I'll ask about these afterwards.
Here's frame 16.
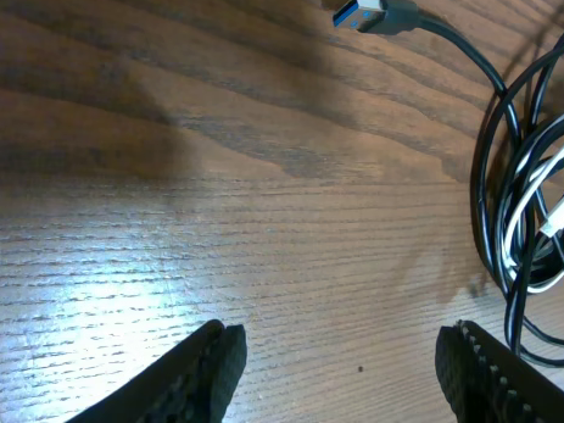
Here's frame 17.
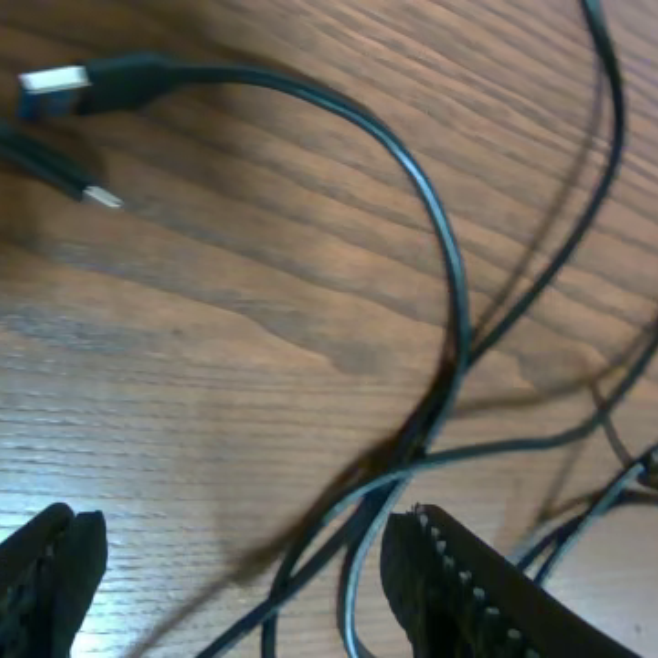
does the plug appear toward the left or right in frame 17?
left
